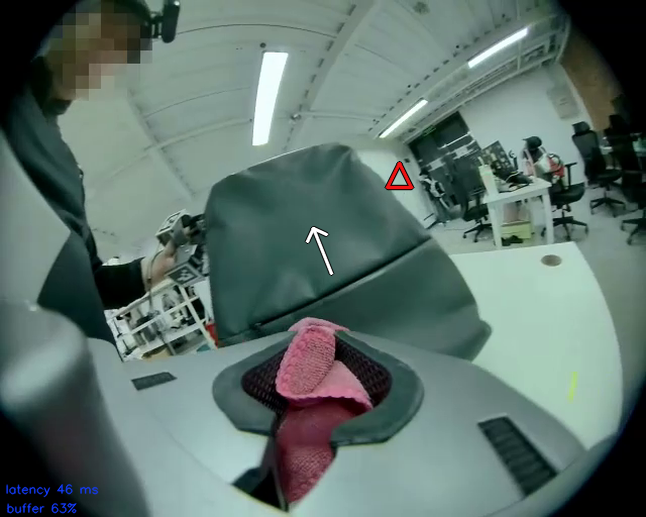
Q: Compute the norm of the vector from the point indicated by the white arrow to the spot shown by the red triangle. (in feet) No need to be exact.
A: 14
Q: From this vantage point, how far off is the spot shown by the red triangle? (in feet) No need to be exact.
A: 11
